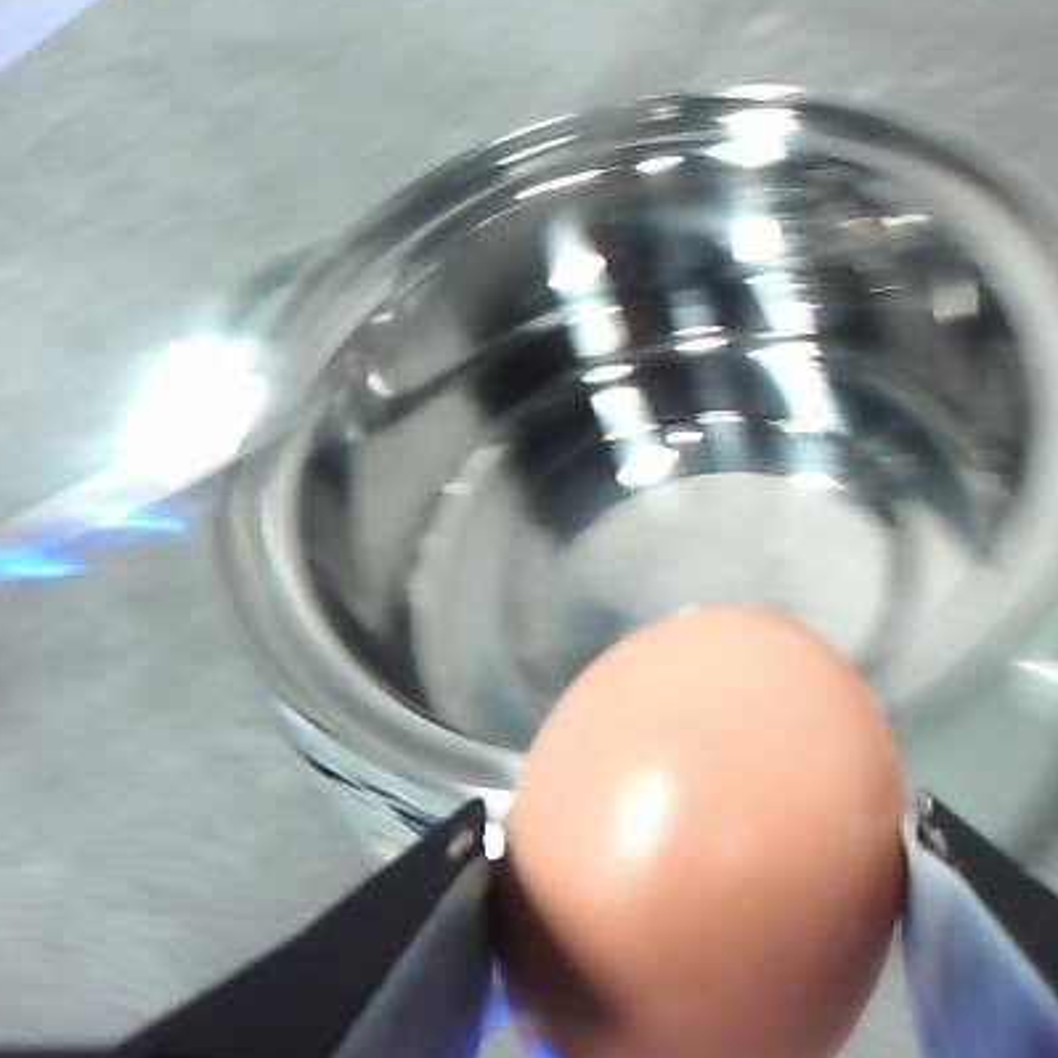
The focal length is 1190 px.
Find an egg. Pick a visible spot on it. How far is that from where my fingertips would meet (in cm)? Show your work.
Where the fingertips would meet: pixel (698, 828), depth: about 13.4 cm
Egg: pixel (698, 881), depth: about 10.7 cm
Forward = object depth - fingertip depth = 10.7 - 13.4 = -2.7 cm
Right of the fingertips: about 0.0 cm
Down from the fingertips: about 0.0 cm
Distance = sqrt(forward^2 + right^2 + down^2) = sqrt((-2.7)^2 + 0.0^2 + 0.0^2) = 2.7 cm
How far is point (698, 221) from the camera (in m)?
0.394
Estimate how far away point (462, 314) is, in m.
0.394
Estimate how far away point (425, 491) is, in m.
0.405
